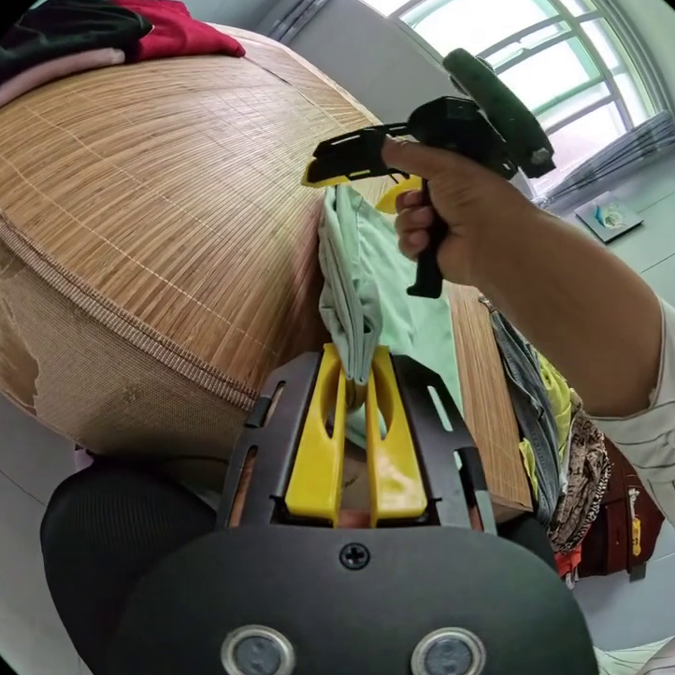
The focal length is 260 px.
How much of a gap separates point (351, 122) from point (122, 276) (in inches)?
42.11

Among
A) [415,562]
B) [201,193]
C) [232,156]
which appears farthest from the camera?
[232,156]

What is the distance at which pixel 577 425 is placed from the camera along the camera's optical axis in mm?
656

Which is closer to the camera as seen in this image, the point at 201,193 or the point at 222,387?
the point at 222,387

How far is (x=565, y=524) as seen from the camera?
0.513 metres

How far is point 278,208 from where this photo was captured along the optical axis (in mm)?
308

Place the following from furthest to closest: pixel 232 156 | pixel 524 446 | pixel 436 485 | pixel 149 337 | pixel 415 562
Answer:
pixel 524 446, pixel 232 156, pixel 149 337, pixel 436 485, pixel 415 562

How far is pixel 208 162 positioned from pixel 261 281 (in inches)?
7.21

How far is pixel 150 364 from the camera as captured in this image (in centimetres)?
15.4

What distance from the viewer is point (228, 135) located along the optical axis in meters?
0.312

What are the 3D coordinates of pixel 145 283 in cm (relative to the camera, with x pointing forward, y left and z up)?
(16.5, 14.2, 4.1)

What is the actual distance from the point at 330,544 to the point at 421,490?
30 mm

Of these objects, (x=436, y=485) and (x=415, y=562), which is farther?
(x=436, y=485)

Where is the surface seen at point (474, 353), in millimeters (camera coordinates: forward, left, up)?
(577, -326, -36)

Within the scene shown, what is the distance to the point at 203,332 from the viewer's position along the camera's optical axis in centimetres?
18.4

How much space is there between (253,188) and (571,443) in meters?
1.143

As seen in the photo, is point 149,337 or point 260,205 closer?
point 149,337

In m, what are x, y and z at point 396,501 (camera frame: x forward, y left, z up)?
(0.060, -0.015, -0.043)

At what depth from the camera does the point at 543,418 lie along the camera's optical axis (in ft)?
2.048

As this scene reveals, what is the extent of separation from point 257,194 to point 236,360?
0.716 ft

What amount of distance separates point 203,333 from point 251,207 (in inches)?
6.79

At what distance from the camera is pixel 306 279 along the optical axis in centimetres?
28.8

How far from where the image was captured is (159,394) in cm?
16.7
